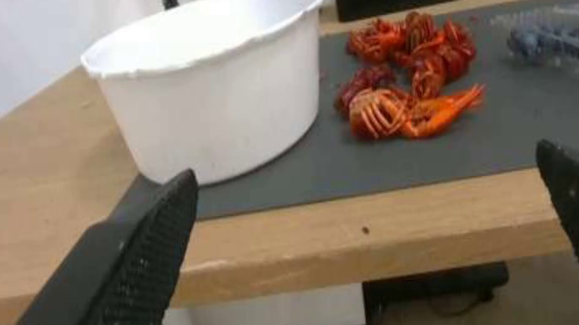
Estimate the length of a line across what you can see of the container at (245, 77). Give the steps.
Actual span: about 18.2 cm
Opposite edges: (117, 121), (317, 54)
Apparent span = sqrt((317 - 117)^2 + (121 - 54)^2) = 211 px
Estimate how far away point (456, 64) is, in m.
0.442
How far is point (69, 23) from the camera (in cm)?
86.2
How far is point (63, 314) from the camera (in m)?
0.069
